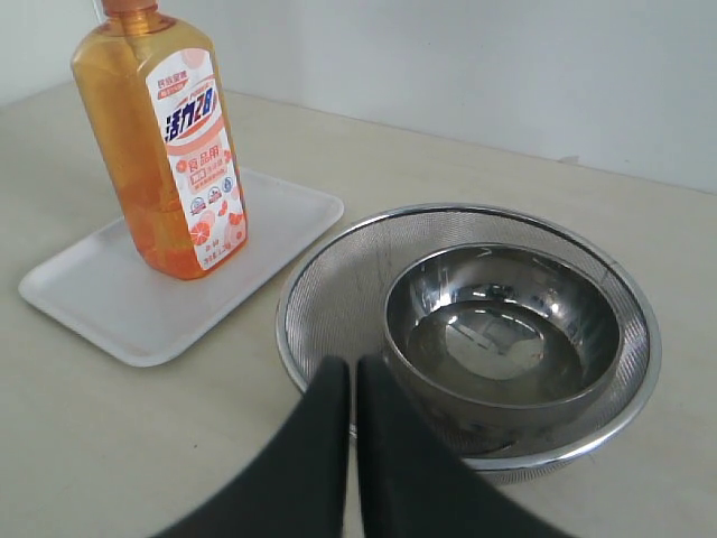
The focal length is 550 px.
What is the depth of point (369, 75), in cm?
69.3
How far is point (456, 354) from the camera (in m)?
0.351
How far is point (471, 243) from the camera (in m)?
0.384
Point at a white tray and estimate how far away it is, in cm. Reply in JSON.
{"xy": [140, 314], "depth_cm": 45.3}
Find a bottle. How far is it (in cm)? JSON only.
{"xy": [146, 72], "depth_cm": 36.7}
